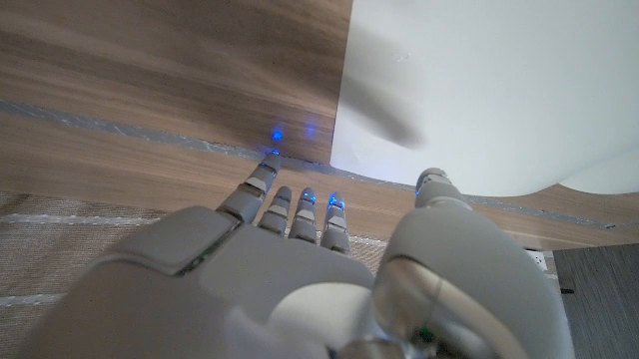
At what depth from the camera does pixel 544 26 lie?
0.100 meters

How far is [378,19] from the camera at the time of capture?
99mm

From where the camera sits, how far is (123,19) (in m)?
0.103

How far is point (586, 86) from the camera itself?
0.128m

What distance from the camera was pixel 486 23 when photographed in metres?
0.100

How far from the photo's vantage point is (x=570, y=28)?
0.101 m
